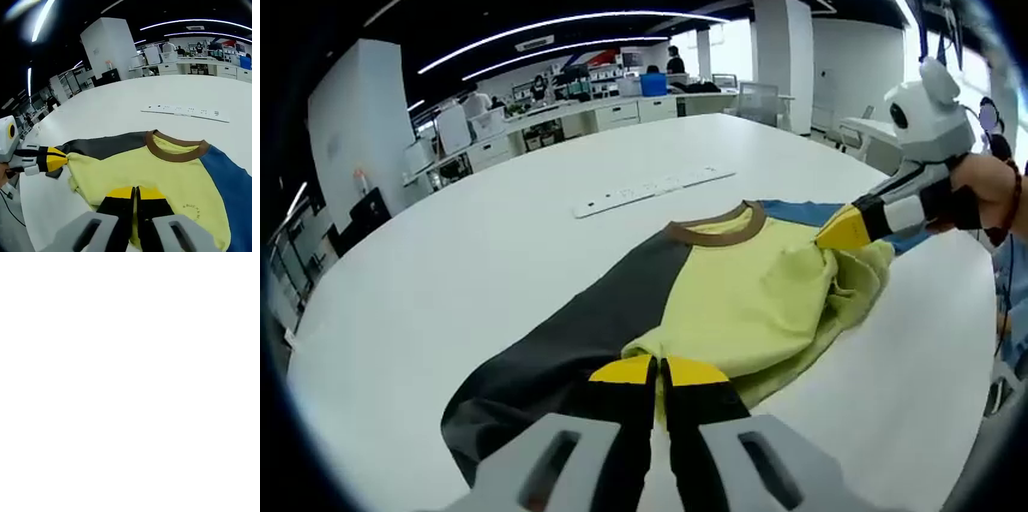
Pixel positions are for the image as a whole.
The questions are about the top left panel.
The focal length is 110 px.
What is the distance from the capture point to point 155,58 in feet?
6.27

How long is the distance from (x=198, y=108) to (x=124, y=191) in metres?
0.33

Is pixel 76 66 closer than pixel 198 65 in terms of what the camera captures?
No

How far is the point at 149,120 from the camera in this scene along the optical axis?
32.8 centimetres

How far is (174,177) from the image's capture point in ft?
0.51

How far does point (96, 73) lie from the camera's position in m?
2.84

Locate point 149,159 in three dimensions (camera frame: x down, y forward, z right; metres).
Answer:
(0.065, 0.206, 0.045)

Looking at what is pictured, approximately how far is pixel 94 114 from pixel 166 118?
1.157ft

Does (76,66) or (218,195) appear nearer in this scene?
(218,195)

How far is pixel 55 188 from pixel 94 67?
10.635 ft

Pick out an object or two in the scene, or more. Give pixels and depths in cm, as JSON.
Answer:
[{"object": "brown collar", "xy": [171, 156], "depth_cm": 19.1}, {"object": "long flat white strip", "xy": [186, 111], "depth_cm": 30.1}]

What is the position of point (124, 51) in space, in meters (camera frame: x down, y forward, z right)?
(-1.962, 2.443, -0.068)

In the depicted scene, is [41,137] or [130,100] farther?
[41,137]

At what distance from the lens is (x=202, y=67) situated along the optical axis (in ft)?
9.60

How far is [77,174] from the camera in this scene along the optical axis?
0.19 meters

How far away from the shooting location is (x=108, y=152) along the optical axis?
0.866ft

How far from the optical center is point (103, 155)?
26.1 centimetres
